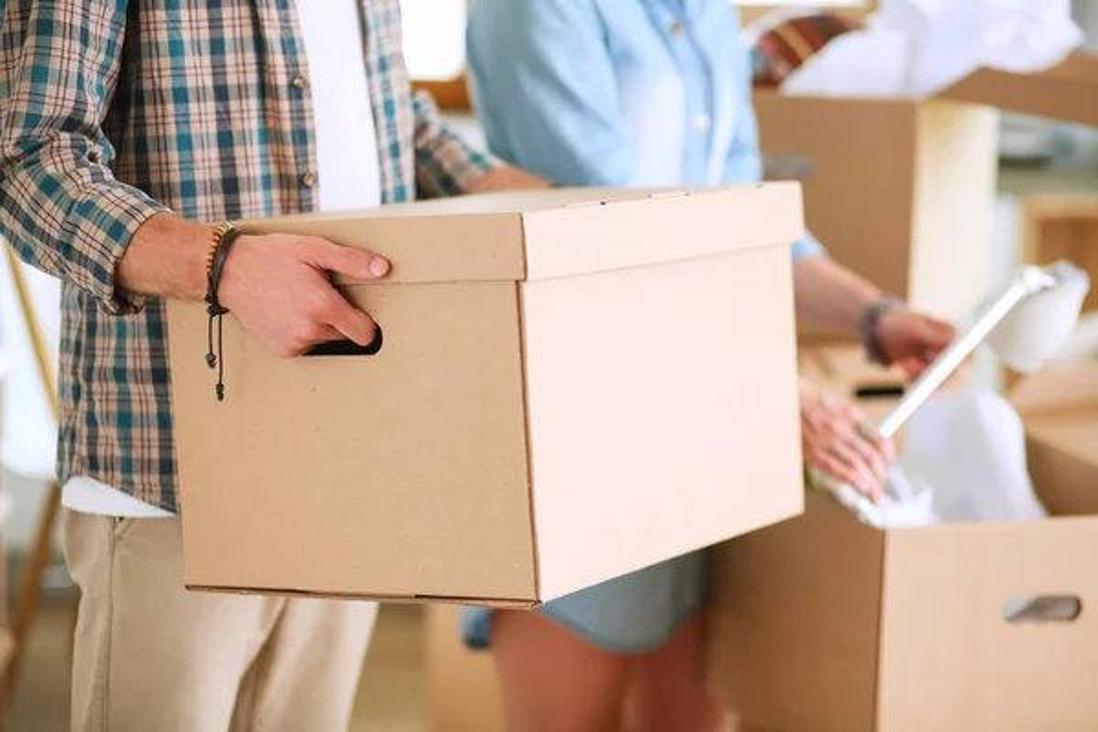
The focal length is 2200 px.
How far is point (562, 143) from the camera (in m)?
2.14
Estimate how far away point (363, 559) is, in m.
1.71
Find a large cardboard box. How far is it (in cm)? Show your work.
Position in the image: (504, 403)
Endpoints: (185, 496), (789, 321)
Apparent size = √((789 − 185)² + (496 − 321)²) = 629 px
Real size ≈ 48.5 cm
Distance = focal length × real size / apparent size = 2200 × 48.5 / 629 = 169.6 cm
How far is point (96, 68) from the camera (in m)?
1.74
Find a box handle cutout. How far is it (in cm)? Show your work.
Position in the image: (346, 346)
Endpoints: (306, 352), (383, 343)
Apparent size = √((383 − 306)² + (352 − 343)²) = 78 px
Real size ≈ 5.9 cm
Distance = focal length × real size / apparent size = 2200 × 5.9 / 78 = 166.4 cm
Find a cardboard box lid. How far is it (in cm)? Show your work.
Position in the image: (557, 227)
Endpoints: (249, 233), (798, 216)
Apparent size = √((798 − 249)² + (233 − 216)²) = 549 px
Real size ≈ 41.3 cm
Distance = focal length × real size / apparent size = 2200 × 41.3 / 549 = 165.5 cm
